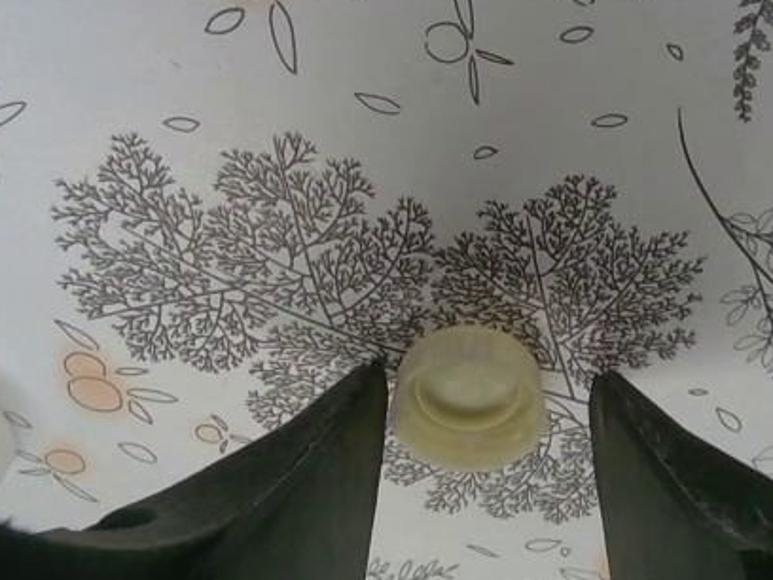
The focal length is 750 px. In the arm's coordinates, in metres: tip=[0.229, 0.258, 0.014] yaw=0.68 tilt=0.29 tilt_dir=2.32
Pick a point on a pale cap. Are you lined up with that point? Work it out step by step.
Pale cap: pixel (468, 391)
Where the gripper would land: (485, 382)
Gap right in the image ≈ -0.003 m
Gap up in the image ≈ -0.001 m
Image right, in the arm's axes = (cos(yaw), sin(yaw)) = (cos(0.68), sin(0.68)) = (0.778, 0.629)
Image up, in the arm's axes = (-sin(yaw), cos(yaw)) = (-0.629, 0.778)
Move = gap right × image right + gap up × image up = -0.003 × (0.778, 0.629) + (-0.001) × (-0.629, 0.778) = (-0.002, -0.003) m
New position = tip + move = (0.229, 0.258) + (-0.002, -0.003) = (0.227, 0.255) m
Distance to move = √((-0.002)² + (-0.003)²) = 0.004 m
Lined up (within 0.02 m)? 0.004 < 0.02, so yes
